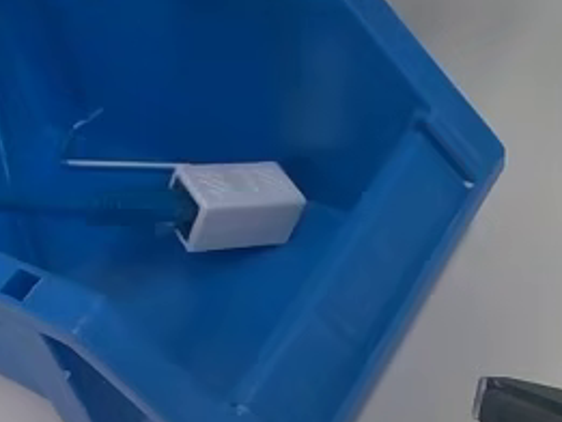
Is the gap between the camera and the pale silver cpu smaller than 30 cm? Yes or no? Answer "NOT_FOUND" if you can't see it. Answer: NOT_FOUND
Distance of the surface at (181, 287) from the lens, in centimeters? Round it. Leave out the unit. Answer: 27
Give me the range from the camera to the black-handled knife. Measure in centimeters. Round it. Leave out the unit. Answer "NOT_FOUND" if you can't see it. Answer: NOT_FOUND
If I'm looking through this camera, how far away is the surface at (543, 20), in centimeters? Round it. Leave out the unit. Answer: 33
